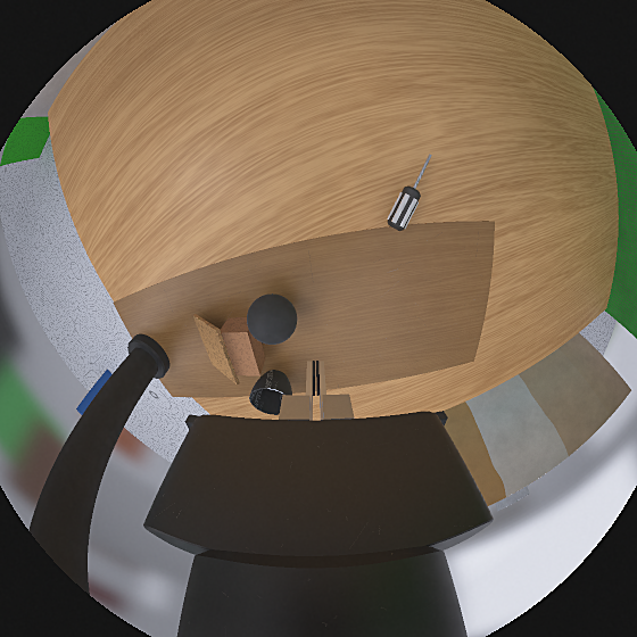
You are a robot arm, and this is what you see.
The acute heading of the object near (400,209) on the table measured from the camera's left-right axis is 67°.
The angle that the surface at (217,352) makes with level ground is 35°.
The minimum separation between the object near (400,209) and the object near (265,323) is 0.132 metres.
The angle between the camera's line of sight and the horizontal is 59°.
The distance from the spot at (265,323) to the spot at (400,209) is 0.175 metres.
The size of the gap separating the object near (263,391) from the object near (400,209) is 0.236 metres.
